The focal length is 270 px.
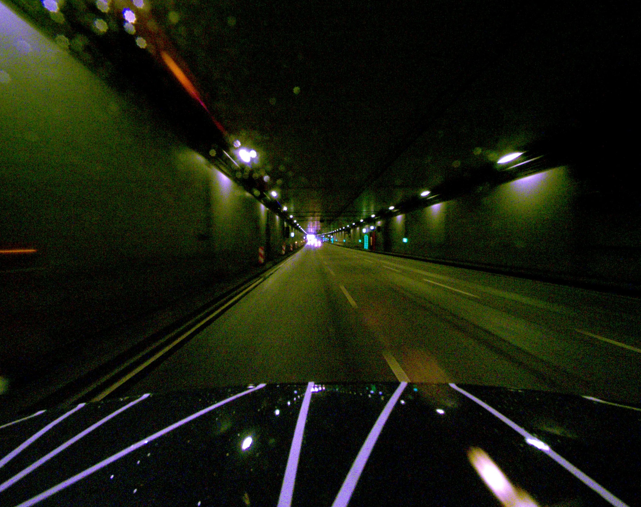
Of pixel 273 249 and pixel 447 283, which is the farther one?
pixel 273 249

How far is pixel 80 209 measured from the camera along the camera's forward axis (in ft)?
13.2

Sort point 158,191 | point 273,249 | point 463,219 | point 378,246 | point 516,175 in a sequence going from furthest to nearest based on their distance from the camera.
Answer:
point 378,246, point 273,249, point 463,219, point 516,175, point 158,191

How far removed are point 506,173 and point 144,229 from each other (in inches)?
579

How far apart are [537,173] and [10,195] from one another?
15.0 metres

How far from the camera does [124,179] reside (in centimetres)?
500

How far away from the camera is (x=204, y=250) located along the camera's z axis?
886 cm

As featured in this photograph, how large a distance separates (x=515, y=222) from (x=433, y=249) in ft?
27.8

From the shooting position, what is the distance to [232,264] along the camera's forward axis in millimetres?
11784

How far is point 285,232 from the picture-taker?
116ft

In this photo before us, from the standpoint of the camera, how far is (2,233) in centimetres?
300

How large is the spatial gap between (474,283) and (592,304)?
4.16 meters

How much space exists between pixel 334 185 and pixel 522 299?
1099cm

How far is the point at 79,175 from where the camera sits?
157 inches

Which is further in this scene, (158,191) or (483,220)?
(483,220)

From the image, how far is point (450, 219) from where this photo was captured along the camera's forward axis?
18193 millimetres

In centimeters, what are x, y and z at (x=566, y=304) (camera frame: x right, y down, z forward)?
(663, 137, 768)

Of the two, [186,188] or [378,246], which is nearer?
[186,188]

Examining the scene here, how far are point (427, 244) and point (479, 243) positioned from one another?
669 cm

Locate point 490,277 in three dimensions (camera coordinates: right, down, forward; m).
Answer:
(7.53, 1.04, 12.46)

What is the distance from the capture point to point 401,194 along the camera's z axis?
19.0m

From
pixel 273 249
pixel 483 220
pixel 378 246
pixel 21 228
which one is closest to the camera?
pixel 21 228

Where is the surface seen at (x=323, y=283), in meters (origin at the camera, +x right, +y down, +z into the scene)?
(0.09, 1.22, 11.48)
